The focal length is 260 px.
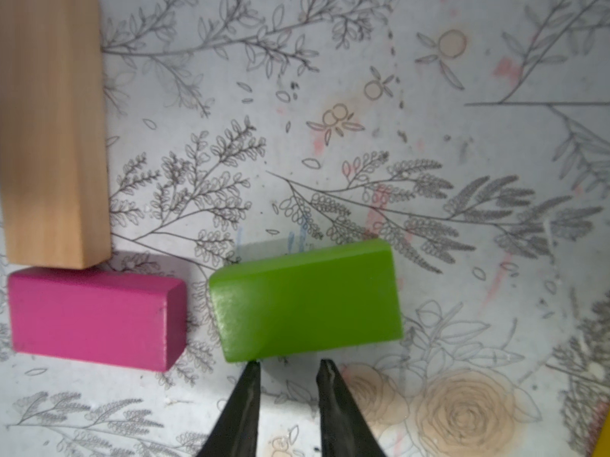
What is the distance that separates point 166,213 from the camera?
9.6cm

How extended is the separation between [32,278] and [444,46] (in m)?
0.16

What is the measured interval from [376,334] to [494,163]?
6.8cm

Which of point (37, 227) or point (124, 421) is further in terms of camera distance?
point (124, 421)

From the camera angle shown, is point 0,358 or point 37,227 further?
point 0,358

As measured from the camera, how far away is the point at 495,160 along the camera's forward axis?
0.09 metres

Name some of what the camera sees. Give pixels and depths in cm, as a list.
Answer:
- pink block [93,316]: 8.5 cm

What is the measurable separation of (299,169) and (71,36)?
0.08 meters

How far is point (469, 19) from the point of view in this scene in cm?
8.7

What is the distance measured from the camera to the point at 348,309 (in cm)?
8.3

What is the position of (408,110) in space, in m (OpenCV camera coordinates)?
(0.035, -0.038, 0.091)

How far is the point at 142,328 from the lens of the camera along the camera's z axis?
86 mm

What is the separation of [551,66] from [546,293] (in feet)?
0.23

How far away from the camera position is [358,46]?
0.293 ft

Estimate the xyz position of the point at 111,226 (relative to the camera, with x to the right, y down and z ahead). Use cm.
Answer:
(-7.7, -0.1, 9.7)

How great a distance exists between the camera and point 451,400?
0.340 feet

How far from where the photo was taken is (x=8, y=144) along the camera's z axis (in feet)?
0.26
